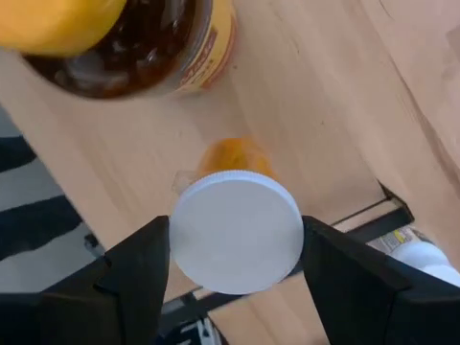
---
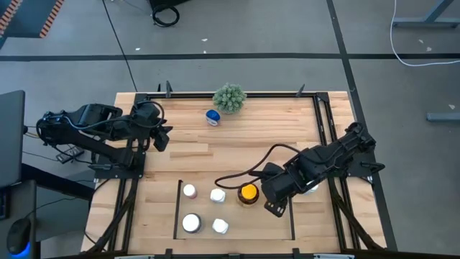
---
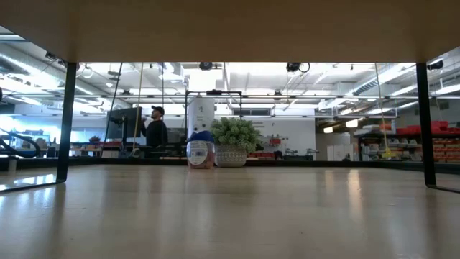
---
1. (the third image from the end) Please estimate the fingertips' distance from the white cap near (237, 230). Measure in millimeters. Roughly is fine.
9 mm
